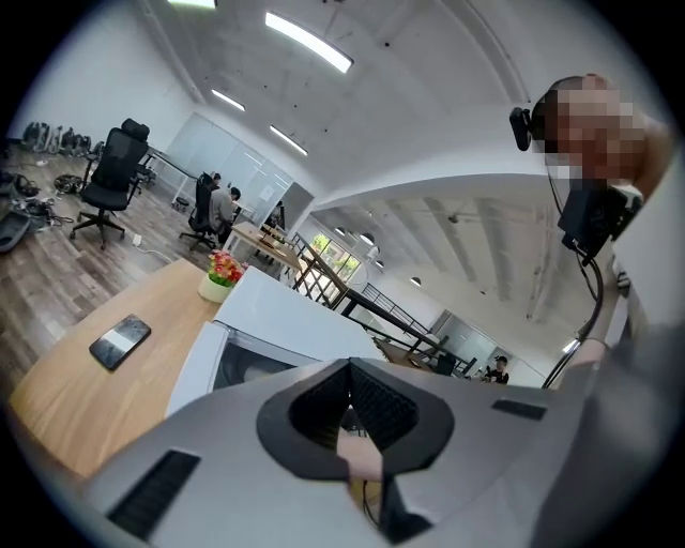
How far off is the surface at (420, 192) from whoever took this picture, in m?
Roughly 1.352 meters.

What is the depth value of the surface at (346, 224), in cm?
627.9 centimeters or so.

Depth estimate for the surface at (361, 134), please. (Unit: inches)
I'd say 106.4 inches.

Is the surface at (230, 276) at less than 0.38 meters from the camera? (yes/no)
No

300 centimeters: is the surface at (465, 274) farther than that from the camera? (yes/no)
Yes

